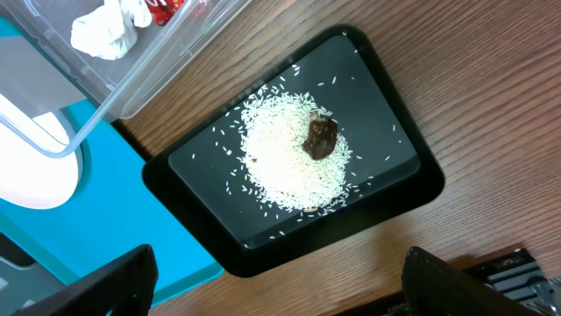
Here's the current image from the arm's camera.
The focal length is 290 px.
Prompt: Should you shift left or right to be lined up with the black tray at (221, 216)? Format: JSON
Response: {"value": "left"}

Prompt: how far forward must the claw go to be level with the black tray at (221, 216)
Give it in cm. Format: JSON
Response: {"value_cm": 23.4}

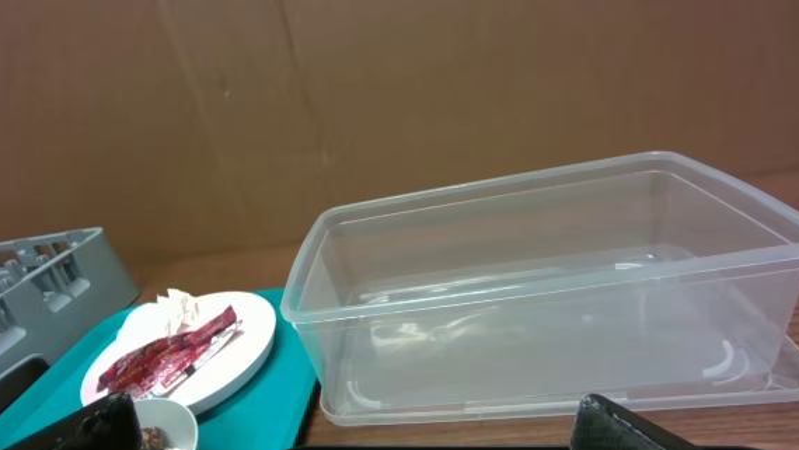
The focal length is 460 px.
Prompt: Should you shift left or right to be lined up with the bowl at (163, 414)? Format: JSON
Response: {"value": "left"}

Prompt: how far forward must the claw go to be level with the white plate at (227, 370)
Give it in cm. Format: JSON
Response: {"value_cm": 25.3}

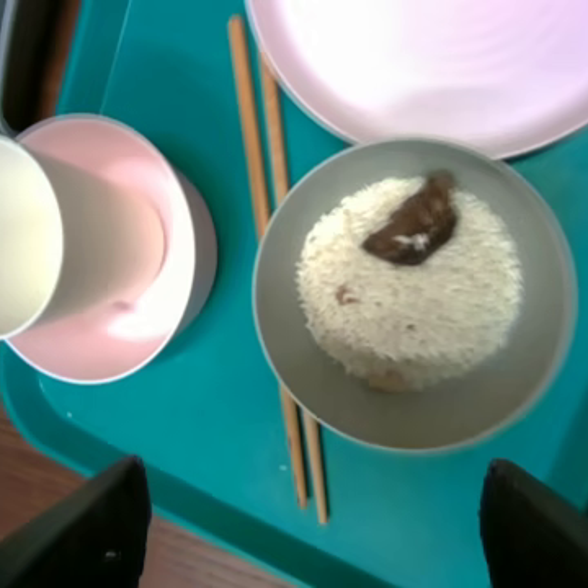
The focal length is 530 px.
Prompt: Should you shift left or right to be lined up with the white plate at (492, 74)? Format: JSON
Response: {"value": "right"}

Prompt: how far forward must the claw go to be level with the white plate at (492, 74)
Give it in cm. Format: JSON
Response: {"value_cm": 16.9}

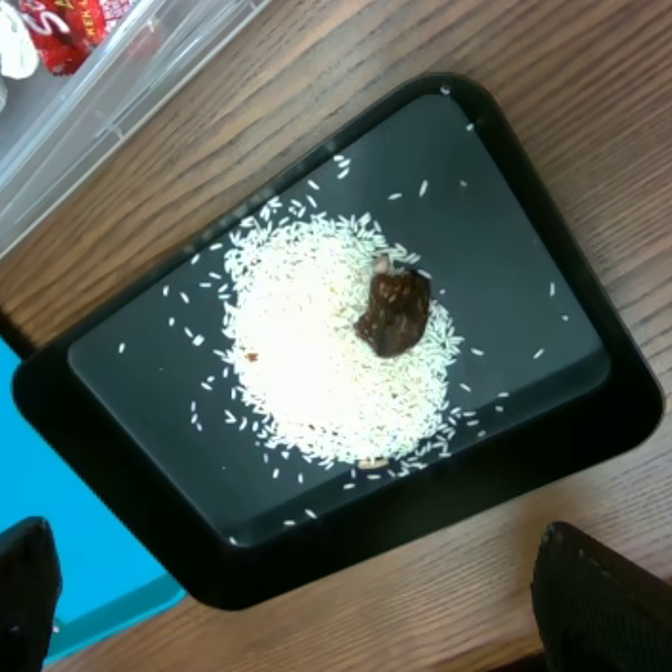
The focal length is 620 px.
Prompt: Should you shift left or right to be lined up with the red wrapper at (73, 16)? Format: JSON
Response: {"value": "left"}

Prompt: how far forward must the claw go to be level with the red wrapper at (73, 16)
Give it in cm. Format: JSON
Response: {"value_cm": 21.1}

